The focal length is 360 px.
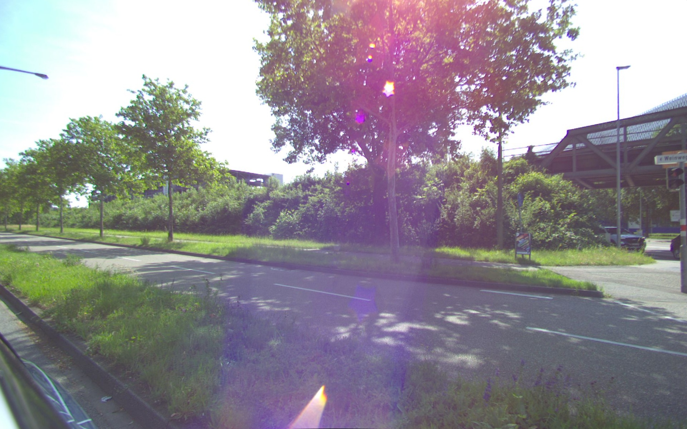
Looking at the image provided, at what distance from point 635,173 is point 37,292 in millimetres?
30600

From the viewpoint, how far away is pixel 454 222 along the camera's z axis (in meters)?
22.9

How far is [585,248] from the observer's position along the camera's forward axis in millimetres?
18458

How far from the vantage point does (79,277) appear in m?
7.78

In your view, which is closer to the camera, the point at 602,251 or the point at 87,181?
the point at 602,251

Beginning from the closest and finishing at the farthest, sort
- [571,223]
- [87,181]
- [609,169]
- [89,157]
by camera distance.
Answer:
[571,223]
[609,169]
[89,157]
[87,181]

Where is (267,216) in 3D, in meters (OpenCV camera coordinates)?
(-7.42, 0.36, 37.29)

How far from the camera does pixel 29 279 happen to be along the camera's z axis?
24.8ft

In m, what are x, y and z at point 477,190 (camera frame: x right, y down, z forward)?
(9.44, -1.51, 24.13)

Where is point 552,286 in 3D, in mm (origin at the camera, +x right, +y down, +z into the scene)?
(5334, 1760, 8881)

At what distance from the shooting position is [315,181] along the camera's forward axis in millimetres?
40354

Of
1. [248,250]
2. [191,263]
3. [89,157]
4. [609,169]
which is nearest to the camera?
[191,263]

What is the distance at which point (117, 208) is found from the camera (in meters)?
78.1

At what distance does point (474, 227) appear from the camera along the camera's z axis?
20758 millimetres

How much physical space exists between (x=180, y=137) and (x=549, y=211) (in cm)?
2331

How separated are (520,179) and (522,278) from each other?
16.6 m

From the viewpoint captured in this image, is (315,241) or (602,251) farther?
(315,241)

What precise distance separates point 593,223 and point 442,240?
8.86 m

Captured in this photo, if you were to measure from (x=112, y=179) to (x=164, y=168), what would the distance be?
1263 centimetres

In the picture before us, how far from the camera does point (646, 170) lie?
22998 millimetres

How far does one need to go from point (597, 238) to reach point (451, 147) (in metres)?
12.6

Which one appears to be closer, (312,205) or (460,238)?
(460,238)

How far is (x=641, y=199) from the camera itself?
5616 cm
